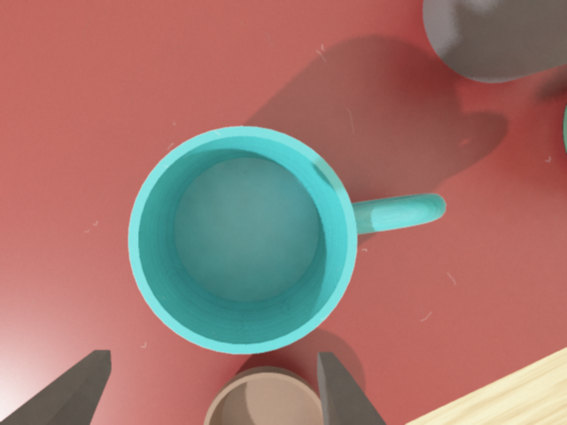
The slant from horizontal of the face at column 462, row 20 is 86 degrees.
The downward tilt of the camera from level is 87 degrees.
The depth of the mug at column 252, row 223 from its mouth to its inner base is 2.4 inches.
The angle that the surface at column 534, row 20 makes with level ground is 87 degrees.
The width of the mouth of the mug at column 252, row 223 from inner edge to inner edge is 2.7 inches.
